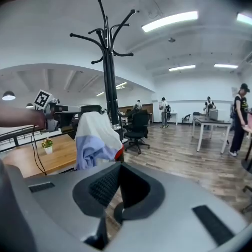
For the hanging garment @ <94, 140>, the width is 17.2 centimeters.
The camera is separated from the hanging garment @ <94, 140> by 25.7 centimeters.
